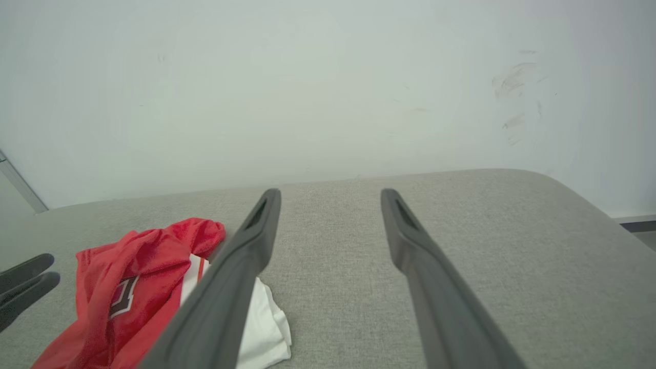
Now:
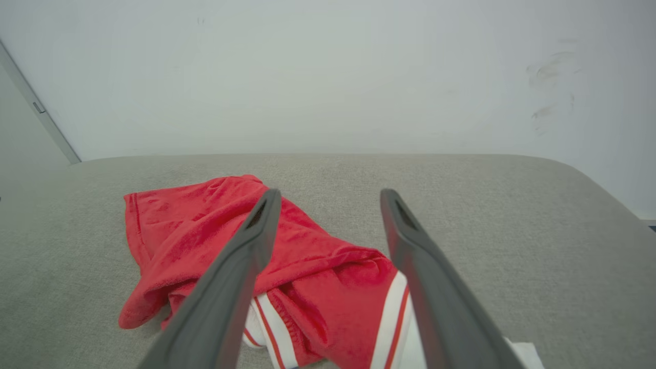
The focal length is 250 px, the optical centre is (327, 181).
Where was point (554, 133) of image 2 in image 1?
[527, 141]
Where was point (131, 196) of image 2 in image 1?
[84, 253]
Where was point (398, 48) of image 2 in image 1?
[363, 72]
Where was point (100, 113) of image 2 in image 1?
[63, 157]
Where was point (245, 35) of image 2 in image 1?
[207, 69]
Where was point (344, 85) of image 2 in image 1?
[313, 112]
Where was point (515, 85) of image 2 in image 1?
[482, 99]
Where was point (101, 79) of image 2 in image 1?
[62, 123]
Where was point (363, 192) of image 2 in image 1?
[335, 227]
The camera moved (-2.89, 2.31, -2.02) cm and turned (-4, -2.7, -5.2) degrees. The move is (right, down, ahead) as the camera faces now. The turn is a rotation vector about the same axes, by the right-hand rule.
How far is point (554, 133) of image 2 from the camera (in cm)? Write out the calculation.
In image 1: (527, 141)
Lens distortion: too large to triangulate
Depth ≈ 56.3 cm
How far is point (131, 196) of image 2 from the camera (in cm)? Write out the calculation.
In image 1: (84, 253)
Lens distortion: too large to triangulate
Depth ≈ 35.9 cm
